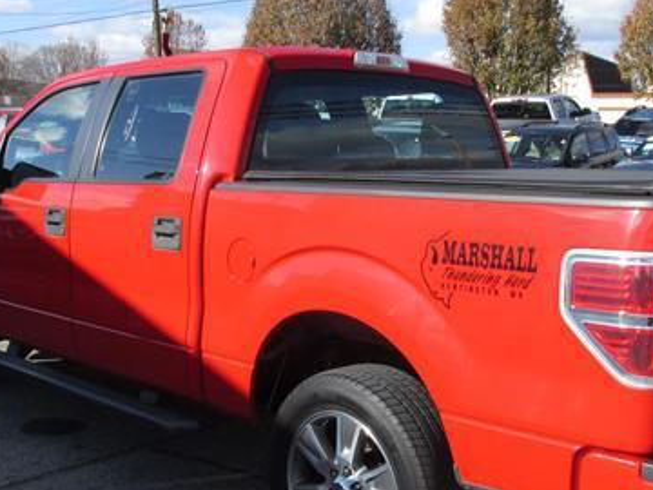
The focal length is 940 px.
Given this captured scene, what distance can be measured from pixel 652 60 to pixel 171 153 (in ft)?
143

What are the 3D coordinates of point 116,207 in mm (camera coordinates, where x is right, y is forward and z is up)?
(-924, 4177, 162)

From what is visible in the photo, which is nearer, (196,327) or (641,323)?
(641,323)

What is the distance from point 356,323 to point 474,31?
40.4 m

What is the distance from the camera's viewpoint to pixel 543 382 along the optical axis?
2.59 metres

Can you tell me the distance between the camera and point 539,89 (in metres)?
42.4

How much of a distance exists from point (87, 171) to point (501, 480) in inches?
104

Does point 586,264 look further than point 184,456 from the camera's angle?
No

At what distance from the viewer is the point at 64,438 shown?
505 cm

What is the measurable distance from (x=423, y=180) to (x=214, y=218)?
0.99m

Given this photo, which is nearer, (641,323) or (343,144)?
(641,323)

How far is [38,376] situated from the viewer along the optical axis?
465 cm

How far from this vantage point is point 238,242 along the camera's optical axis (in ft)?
11.7

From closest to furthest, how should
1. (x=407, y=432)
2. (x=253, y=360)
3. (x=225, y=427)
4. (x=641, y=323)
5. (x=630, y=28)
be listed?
(x=641, y=323), (x=407, y=432), (x=253, y=360), (x=225, y=427), (x=630, y=28)

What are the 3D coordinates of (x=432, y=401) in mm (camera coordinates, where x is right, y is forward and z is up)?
(345, 3008, -509)

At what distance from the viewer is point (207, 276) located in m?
3.73

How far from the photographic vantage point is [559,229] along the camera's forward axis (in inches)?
99.8

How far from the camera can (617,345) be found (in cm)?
243

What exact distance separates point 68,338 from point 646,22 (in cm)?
4275

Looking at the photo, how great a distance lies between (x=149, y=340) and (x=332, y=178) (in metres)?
1.27

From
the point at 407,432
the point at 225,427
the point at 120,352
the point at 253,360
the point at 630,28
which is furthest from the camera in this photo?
the point at 630,28

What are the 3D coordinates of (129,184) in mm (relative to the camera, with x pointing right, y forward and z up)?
(-863, 4156, 265)

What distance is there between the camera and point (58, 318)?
4656 millimetres
